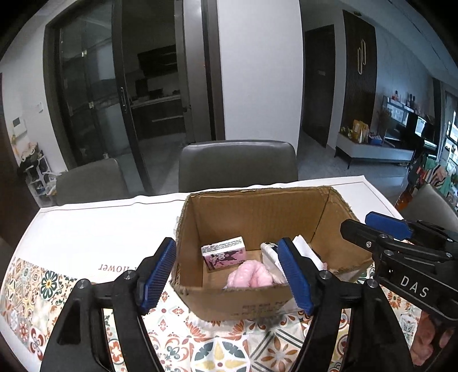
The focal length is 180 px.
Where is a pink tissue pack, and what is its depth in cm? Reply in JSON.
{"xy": [221, 255], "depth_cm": 26.8}
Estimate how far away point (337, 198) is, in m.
0.23
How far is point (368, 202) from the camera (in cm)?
41.5
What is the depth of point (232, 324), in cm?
22.3
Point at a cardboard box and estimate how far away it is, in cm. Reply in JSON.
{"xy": [263, 215], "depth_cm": 27.4}
